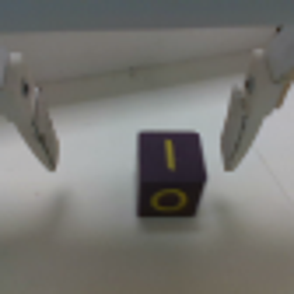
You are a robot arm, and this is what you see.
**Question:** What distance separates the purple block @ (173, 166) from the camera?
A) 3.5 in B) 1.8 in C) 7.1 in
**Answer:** C)

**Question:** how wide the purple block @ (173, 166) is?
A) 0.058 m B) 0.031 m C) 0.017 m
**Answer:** B)

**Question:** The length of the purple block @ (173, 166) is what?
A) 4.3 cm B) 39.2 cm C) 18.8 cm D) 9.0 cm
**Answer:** A)

